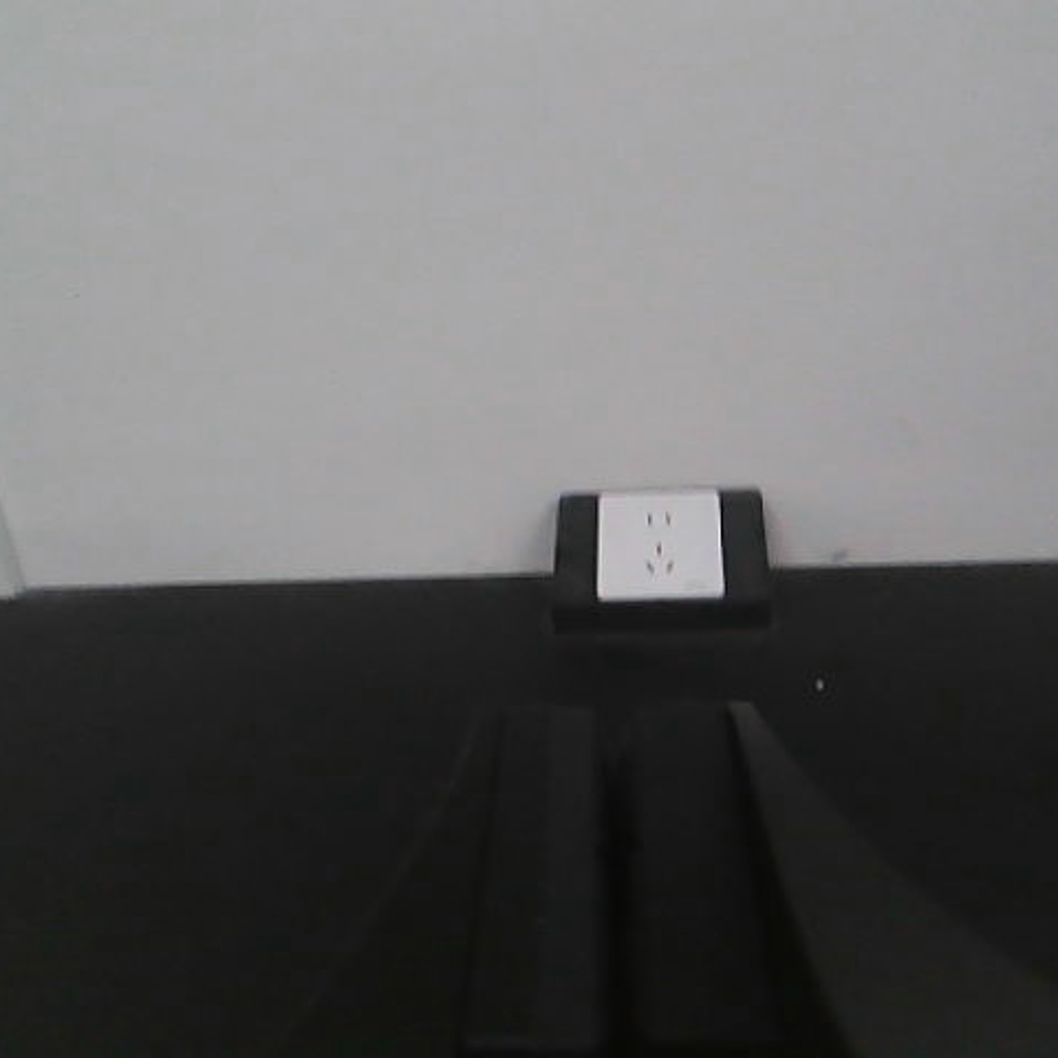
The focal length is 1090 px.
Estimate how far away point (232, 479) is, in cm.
80.8
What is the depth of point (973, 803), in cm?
57.4
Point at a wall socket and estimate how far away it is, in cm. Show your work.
Location: (660, 538)
Edges: (598, 545), (721, 545)
Size in the image = 721 - 598 = 123 px
Real size: about 8.5 cm
Distance from the camera = focal length * real size / size in the image = 1090 * 8.5 / 123 = 75.3 cm
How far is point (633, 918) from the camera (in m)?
0.086
